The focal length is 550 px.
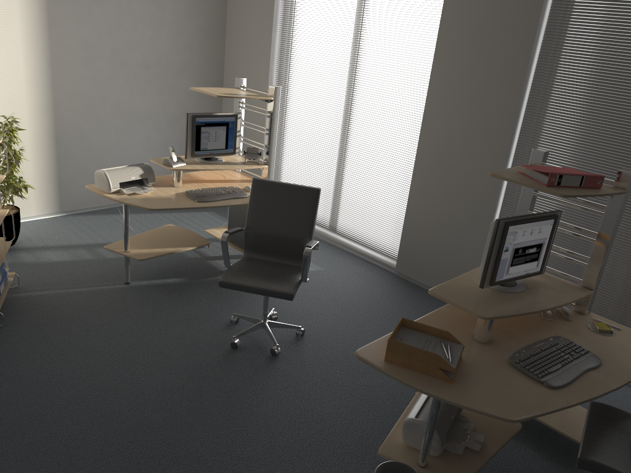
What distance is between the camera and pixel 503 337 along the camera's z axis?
2762 mm

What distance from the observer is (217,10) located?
6045mm

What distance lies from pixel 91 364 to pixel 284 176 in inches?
128

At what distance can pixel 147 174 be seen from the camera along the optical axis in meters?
4.34

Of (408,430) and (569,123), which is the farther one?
(569,123)

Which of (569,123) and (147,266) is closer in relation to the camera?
(569,123)

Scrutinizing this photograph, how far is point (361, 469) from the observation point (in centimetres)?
281

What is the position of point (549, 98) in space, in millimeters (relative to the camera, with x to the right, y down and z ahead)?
(1678, -985, 3910)

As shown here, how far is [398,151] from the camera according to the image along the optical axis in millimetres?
4908

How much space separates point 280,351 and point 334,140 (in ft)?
8.60

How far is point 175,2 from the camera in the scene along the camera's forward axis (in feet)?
18.6

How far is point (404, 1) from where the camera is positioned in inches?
180

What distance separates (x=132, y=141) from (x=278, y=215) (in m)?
2.82

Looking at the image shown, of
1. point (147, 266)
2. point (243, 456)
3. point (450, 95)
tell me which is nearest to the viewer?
point (243, 456)

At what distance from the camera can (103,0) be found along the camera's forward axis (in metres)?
5.16

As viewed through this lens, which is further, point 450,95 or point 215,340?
point 450,95

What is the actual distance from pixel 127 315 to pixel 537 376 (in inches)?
110

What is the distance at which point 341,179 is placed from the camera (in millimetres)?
5476

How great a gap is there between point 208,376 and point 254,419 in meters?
0.48

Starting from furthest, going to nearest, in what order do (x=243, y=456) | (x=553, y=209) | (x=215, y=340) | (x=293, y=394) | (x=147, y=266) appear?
(x=147, y=266), (x=553, y=209), (x=215, y=340), (x=293, y=394), (x=243, y=456)

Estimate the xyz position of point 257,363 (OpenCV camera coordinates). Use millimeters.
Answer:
(-380, 826, 3566)

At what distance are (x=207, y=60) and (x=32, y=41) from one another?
1853 mm

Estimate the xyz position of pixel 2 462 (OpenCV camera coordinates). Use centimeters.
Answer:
(-149, 108, 260)
